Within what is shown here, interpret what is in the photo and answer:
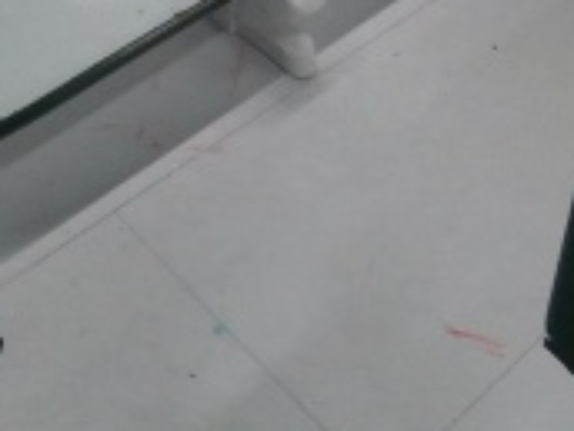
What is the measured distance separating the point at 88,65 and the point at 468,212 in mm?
99

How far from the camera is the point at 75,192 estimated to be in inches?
7.26

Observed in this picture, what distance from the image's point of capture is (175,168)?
0.625ft

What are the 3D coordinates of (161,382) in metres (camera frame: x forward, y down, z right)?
(0.155, 0.037, -0.028)

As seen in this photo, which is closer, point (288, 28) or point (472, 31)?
point (288, 28)

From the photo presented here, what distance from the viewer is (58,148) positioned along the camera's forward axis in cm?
19.3

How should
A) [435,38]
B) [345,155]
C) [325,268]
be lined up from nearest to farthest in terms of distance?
[325,268] → [345,155] → [435,38]

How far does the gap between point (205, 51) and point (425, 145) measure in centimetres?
7.0

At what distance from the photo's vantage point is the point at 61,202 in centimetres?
18.2

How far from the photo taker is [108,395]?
15.3cm

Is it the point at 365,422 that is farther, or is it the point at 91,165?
the point at 91,165

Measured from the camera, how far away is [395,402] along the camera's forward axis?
15.7 centimetres

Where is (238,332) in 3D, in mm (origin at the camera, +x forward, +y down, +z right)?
(164, 27, -11)

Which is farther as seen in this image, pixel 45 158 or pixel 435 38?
pixel 435 38

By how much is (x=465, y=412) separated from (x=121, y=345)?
0.253ft

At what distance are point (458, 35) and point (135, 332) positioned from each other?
0.433 ft

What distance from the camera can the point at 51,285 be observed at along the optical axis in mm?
168

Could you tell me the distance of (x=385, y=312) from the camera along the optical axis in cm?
16.9

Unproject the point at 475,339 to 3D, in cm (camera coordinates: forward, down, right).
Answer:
(16.7, 2.8, 4.3)

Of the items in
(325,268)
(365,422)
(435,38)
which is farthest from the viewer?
(435,38)

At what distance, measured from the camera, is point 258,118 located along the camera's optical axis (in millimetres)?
202

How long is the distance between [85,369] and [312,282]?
5.6 cm

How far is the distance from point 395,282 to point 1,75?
0.333ft
